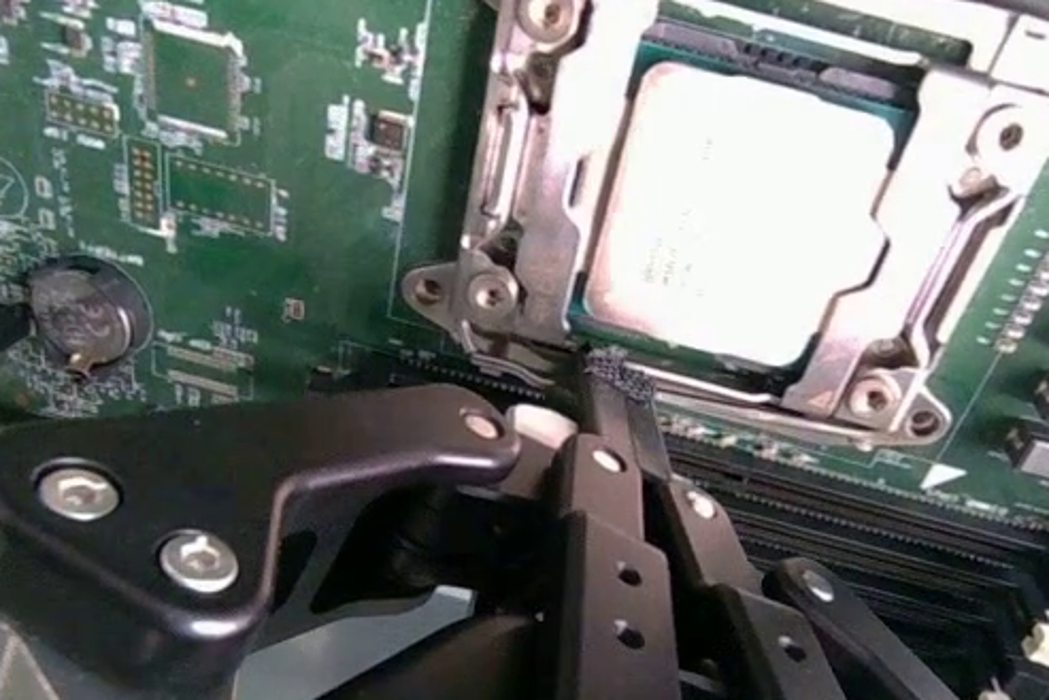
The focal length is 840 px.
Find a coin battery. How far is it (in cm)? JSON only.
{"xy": [86, 315], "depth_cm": 16.3}
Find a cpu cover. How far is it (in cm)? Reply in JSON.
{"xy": [901, 226], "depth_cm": 13.0}
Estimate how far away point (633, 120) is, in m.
0.127
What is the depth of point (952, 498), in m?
0.163
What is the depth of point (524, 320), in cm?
14.9
